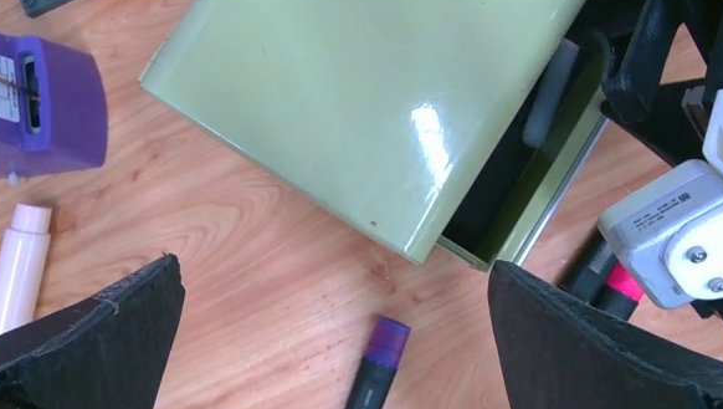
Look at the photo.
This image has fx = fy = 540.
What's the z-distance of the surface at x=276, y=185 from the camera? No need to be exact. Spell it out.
forty-two centimetres
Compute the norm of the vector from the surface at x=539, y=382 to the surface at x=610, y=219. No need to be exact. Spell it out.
twelve centimetres
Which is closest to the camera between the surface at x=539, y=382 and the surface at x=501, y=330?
the surface at x=539, y=382
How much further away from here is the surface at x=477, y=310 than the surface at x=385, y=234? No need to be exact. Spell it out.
eighteen centimetres
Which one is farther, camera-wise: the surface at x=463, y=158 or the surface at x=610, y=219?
the surface at x=463, y=158
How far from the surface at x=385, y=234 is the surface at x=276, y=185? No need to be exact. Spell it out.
twenty centimetres
